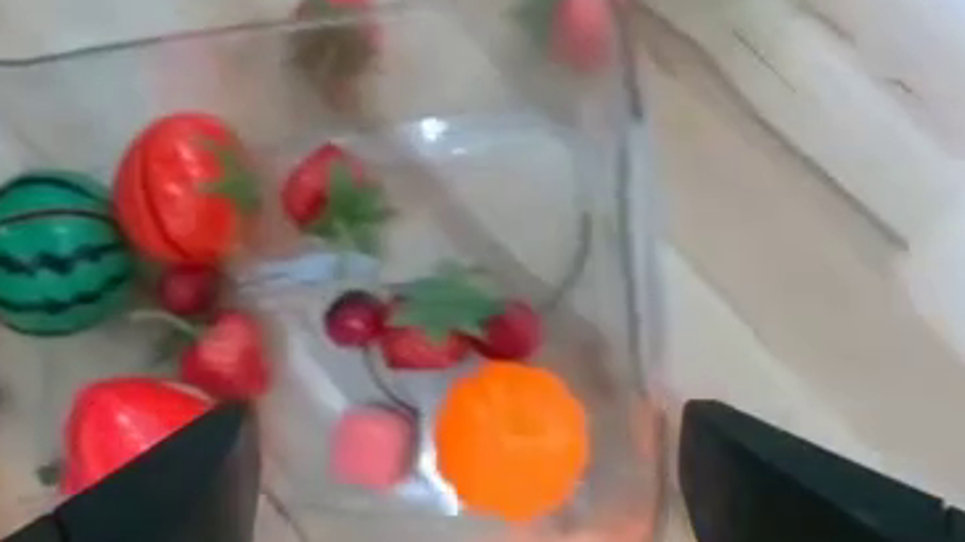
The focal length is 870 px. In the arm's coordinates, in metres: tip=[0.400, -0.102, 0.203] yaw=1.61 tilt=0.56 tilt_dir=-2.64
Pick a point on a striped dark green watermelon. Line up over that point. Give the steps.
Striped dark green watermelon: at (48, 265)
Spot straight below the gripper: (599, 419)
Error right in the image ≈ -0.182 m
Error up in the image ≈ 0.052 m
Image right, in the arm's axes = (cos(yaw), sin(yaw)) = (cos(1.61), sin(1.61)) = (-0.039, 0.999)
Image up, in the arm's axes = (-sin(yaw), cos(yaw)) = (-0.999, -0.039)
Move = error right * image right + error up * image up = -0.182 * (-0.039, 0.999) + 0.052 * (-0.999, -0.039) = (-0.045, -0.184) m
New position = tip + move = (0.400, -0.102) + (-0.045, -0.184) = (0.355, -0.286) m
Length of the move = sqrt((-0.045)^2 + (-0.184)^2) = 0.189 m
Lined up before moving (within 0.02 m)? 0.189 >= 0.02, so no
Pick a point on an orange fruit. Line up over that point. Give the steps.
Orange fruit: at (511, 437)
Spot straight below the gripper: (599, 419)
Error right in the image ≈ -0.025 m
Error up in the image ≈ -0.005 m
Image right, in the arm's axes = (cos(yaw), sin(yaw)) = (cos(1.61), sin(1.61)) = (-0.039, 0.999)
Image up, in the arm's axes = (-sin(yaw), cos(yaw)) = (-0.999, -0.039)
Move = error right * image right + error up * image up = -0.025 * (-0.039, 0.999) + (-0.005) * (-0.999, -0.039) = (0.006, -0.025) m
New position = tip + move = (0.400, -0.102) + (0.006, -0.025) = (0.406, -0.127) m
Length of the move = sqrt(0.006^2 + (-0.025)^2) = 0.026 m
Lined up before moving (within 0.02 m)? 0.026 >= 0.02, so no
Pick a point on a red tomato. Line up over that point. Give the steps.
Red tomato: at (183, 175)
Spot straight below the gripper: (599, 419)
Error right in the image ≈ -0.134 m
Error up in the image ≈ 0.082 m
Image right, in the arm's axes = (cos(yaw), sin(yaw)) = (cos(1.61), sin(1.61)) = (-0.039, 0.999)
Image up, in the arm's axes = (-sin(yaw), cos(yaw)) = (-0.999, -0.039)
Move = error right * image right + error up * image up = -0.134 * (-0.039, 0.999) + 0.082 * (-0.999, -0.039) = (-0.077, -0.137) m
New position = tip + move = (0.400, -0.102) + (-0.077, -0.137) = (0.323, -0.239) m
Length of the move = sqrt((-0.077)^2 + (-0.137)^2) = 0.157 m
Lined up before moving (within 0.02 m)? 0.157 >= 0.02, so no
